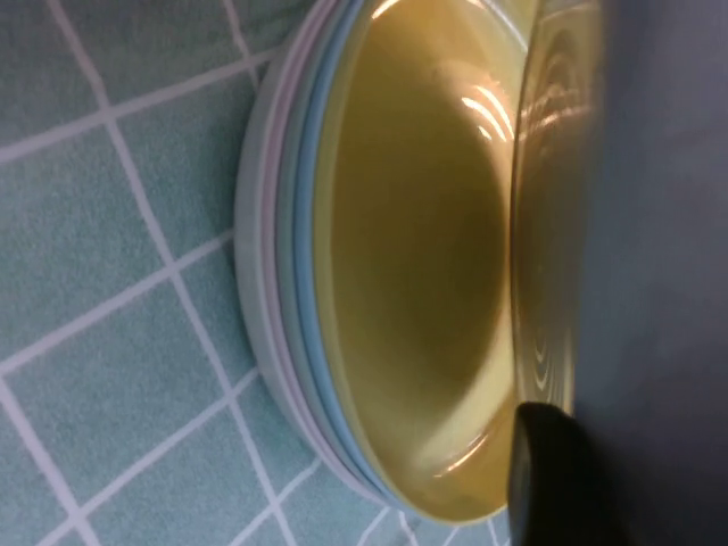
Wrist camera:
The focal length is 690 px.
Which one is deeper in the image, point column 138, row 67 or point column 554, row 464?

point column 138, row 67

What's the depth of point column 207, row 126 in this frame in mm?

185

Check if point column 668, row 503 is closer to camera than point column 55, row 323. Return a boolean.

True

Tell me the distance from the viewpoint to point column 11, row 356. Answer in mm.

148

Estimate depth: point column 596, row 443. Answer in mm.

96

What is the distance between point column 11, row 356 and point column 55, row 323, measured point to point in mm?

11

